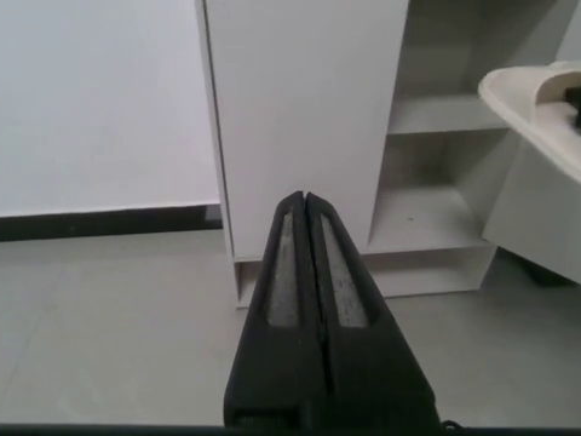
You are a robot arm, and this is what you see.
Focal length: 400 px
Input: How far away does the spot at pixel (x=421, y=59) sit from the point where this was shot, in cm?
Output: 70.6 centimeters
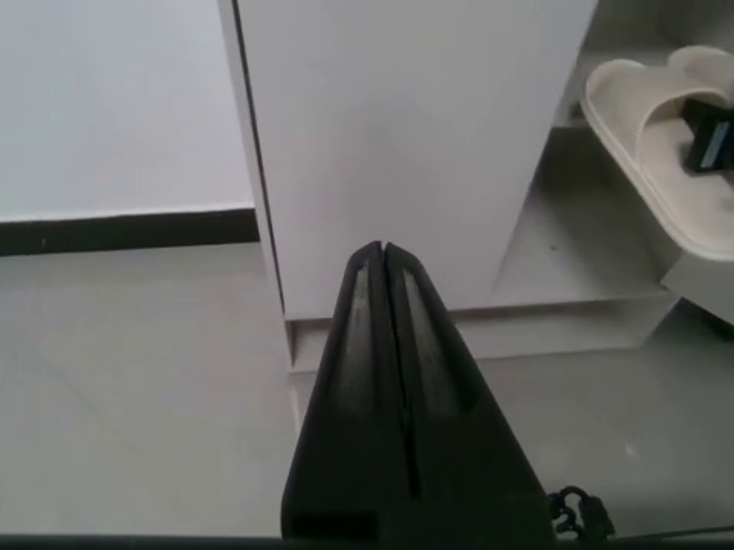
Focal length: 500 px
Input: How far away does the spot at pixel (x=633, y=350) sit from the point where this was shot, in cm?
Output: 65.6 centimeters
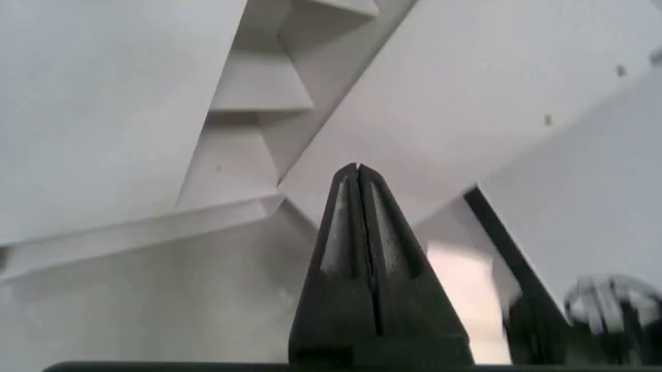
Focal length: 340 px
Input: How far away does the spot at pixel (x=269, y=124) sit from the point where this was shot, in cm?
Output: 58.9 centimeters
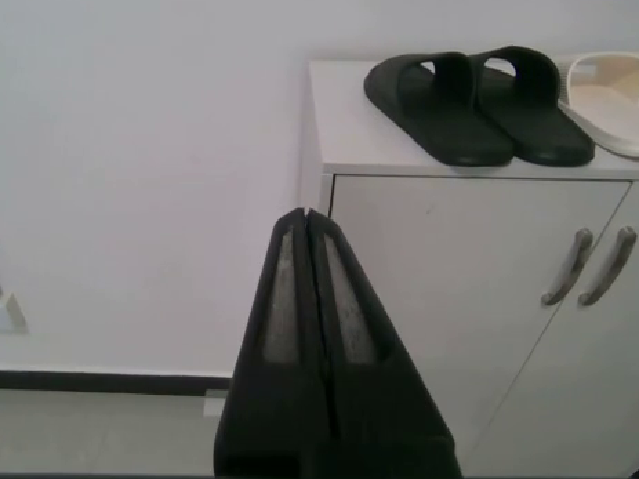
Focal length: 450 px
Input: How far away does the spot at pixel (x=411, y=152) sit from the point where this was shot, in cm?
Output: 33.7 centimeters
